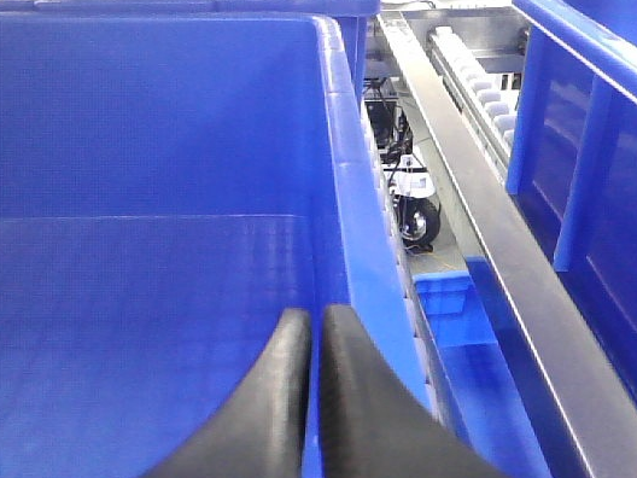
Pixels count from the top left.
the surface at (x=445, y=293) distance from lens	97.7 cm.
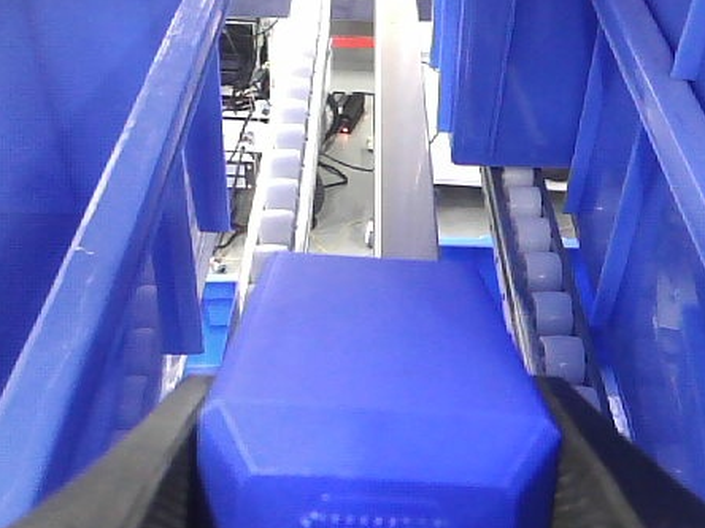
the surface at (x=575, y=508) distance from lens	9.2 cm.
